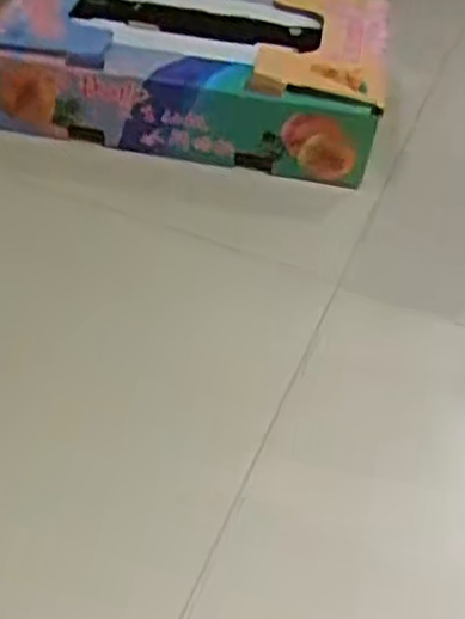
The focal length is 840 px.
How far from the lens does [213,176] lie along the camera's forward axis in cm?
85.5

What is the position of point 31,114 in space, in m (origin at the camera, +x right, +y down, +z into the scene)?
(-0.202, -0.196, 0.852)

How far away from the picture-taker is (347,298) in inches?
28.38

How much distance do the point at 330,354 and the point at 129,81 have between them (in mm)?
342

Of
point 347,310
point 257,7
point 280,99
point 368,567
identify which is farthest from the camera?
point 257,7

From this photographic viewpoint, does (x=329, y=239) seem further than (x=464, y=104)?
No

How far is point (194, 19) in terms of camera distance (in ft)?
3.119

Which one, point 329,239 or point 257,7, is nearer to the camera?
point 329,239

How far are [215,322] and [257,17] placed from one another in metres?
0.356

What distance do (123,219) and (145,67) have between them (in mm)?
160

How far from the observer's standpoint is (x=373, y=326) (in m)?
0.698

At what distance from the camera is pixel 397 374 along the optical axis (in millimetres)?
671

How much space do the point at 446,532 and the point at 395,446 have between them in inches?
2.85

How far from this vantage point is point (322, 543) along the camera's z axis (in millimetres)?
567

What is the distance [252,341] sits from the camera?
2.649 ft

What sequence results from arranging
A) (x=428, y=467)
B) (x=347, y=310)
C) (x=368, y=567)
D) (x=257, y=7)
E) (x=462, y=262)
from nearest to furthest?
(x=368, y=567) < (x=428, y=467) < (x=347, y=310) < (x=257, y=7) < (x=462, y=262)

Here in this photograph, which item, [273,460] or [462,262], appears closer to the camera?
[273,460]

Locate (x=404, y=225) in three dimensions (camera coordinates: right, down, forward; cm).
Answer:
(20.8, -10.1, 102.0)

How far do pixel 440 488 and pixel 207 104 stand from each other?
1.407 feet

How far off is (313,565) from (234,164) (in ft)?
1.443

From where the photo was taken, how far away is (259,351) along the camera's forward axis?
0.809 meters

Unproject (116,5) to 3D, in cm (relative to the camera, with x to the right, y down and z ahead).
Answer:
(-12.6, -33.1, 92.8)

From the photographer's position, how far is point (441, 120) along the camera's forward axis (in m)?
1.045
